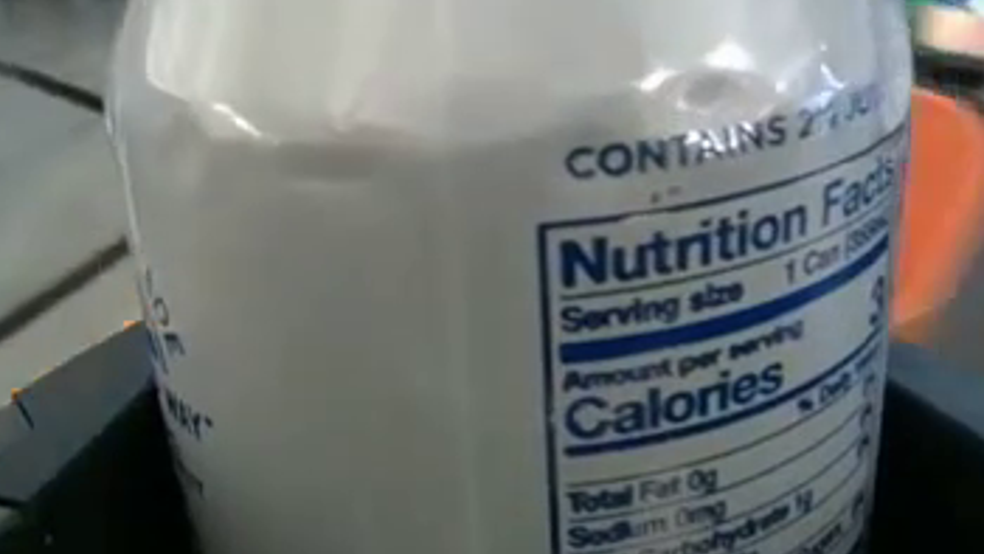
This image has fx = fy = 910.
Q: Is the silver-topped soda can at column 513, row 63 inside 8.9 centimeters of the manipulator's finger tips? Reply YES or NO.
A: YES
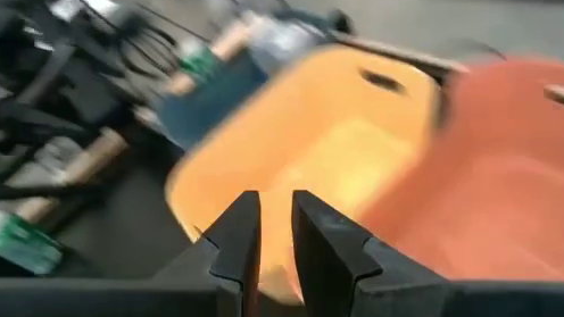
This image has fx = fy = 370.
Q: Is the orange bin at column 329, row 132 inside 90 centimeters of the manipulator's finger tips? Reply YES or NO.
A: YES
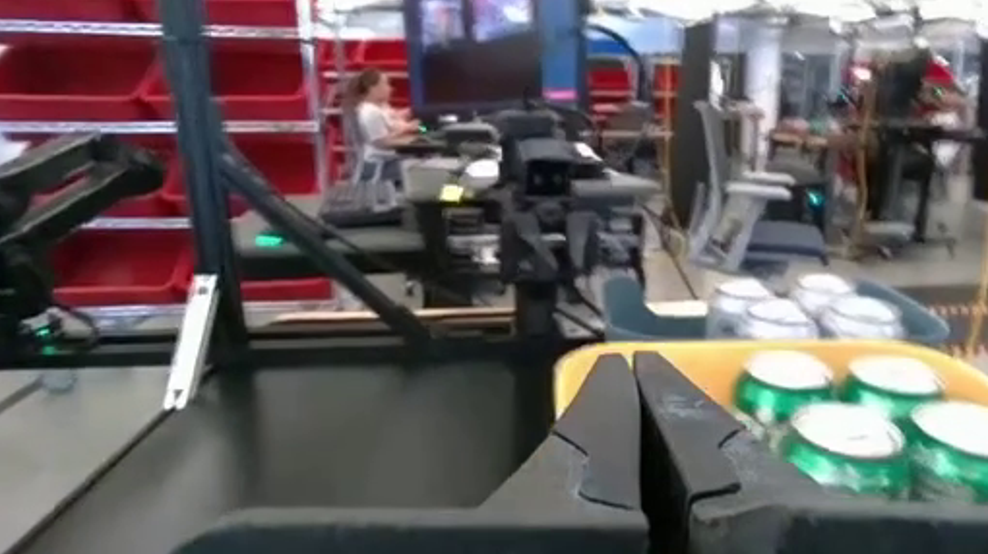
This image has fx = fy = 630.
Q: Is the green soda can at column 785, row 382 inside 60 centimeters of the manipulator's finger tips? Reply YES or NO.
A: YES
